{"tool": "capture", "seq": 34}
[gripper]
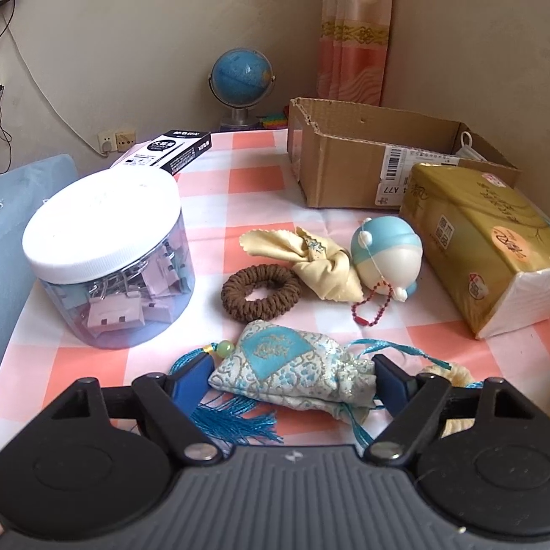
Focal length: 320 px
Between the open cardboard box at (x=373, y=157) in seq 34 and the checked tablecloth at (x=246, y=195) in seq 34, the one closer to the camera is the open cardboard box.
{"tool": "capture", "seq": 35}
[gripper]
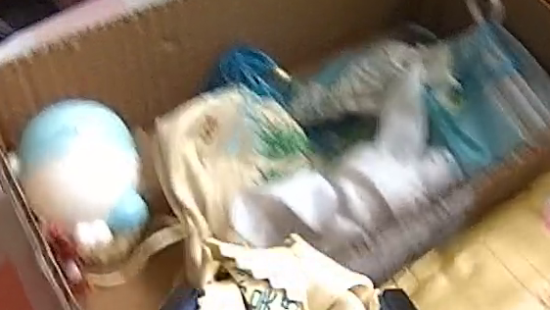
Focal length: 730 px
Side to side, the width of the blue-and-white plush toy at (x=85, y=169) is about 4.5 cm.
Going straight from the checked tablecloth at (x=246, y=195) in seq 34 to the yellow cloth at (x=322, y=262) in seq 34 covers 14.0 cm.
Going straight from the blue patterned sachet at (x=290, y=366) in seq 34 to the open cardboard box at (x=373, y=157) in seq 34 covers 18.3 cm.
